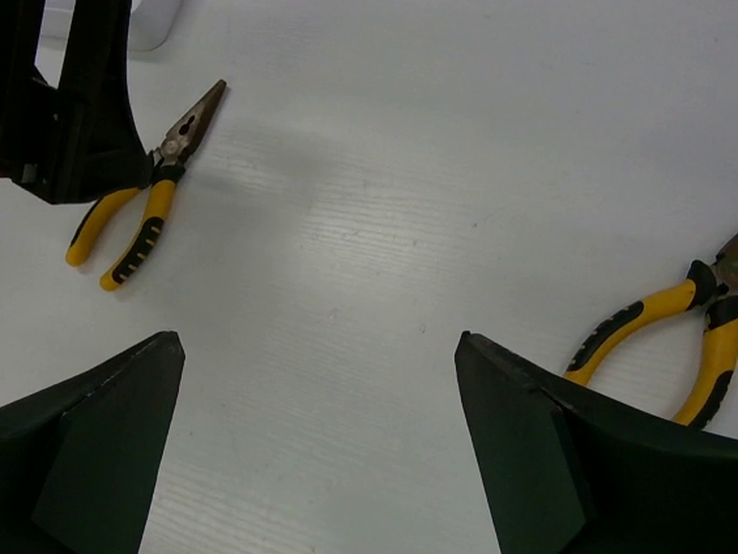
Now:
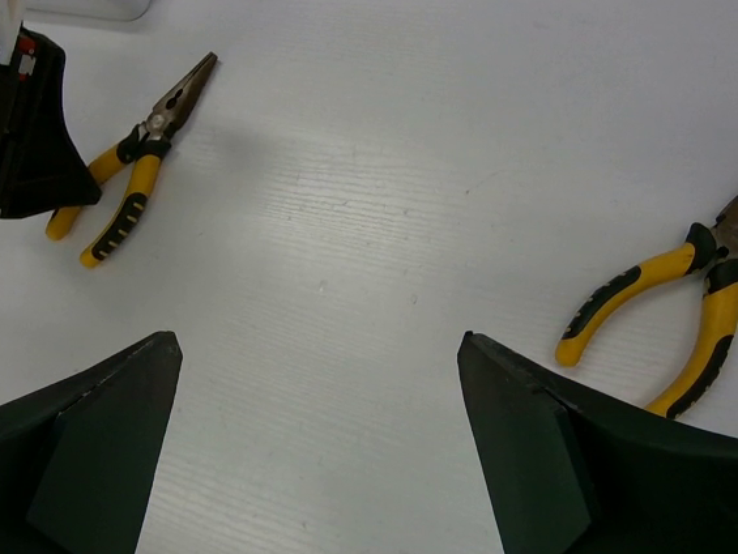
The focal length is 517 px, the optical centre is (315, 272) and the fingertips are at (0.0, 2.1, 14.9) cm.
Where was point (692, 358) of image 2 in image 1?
[694, 391]
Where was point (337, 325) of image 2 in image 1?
[348, 353]
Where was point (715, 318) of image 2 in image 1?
[715, 353]
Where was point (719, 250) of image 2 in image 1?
[719, 287]
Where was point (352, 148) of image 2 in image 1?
[362, 179]
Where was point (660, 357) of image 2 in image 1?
[662, 390]
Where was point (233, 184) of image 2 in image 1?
[246, 211]
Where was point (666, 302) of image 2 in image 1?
[668, 337]
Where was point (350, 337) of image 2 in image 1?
[360, 365]
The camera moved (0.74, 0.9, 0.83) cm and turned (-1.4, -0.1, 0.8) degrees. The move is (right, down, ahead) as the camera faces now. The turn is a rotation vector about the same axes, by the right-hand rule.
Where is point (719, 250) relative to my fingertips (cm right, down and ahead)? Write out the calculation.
Match in image 1: (719, 287)
Lens distortion: small
Corrected for the turn = (719, 287) rotated by (1.4, 0.1, -0.8) degrees = (720, 269)
Disparity in y = 269 − 250 = 19 px
Pixels from centre = 269 − 272 = -3 px
Depth = (focal length × move down − pixels from centre × move ahead) / disparity = (517 × 0.9 − (-3) × 0.83) / 19 = (465.3 − (-2.49)) / 19 = 467.79 / 19 = 24.6 cm
Right of the camera ≈ 19.5 cm
Down from the camera ≈ -1.1 cm
From the fingertips = (right, down, depth) − fingertips = (19.5, -1.1, 24.6) − (0.0, 2.1, 14.9) = (19.5, -3.2, 9.7) cm
Between the fingers? no
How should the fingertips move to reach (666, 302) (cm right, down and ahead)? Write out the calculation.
Match in image 1: (668, 337)
Lens distortion: small
Corrected for the turn = (668, 337) rotated by (1.4, 0.1, -0.8) degrees = (669, 319)
Disparity in y = 319 − 302 = 17 px
Pixels from centre = 319 − 272 = 47 px
Depth = (focal length × move down − pixels from centre × move ahead) / disparity = (517 × 0.9 − 47 × 0.83) / 17 = (465.3 − 39.01) / 17 = 426.29 / 17 = 25.1 cm
Right of the camera ≈ 17.3 cm
Down from the camera ≈ 1.5 cm
From the fingertips = (right, down, depth) − fingertips = (17.3, 1.5, 25.1) − (0.0, 2.1, 14.9) = (17.3, -0.6, 10.2) cm
Between the fingers? no
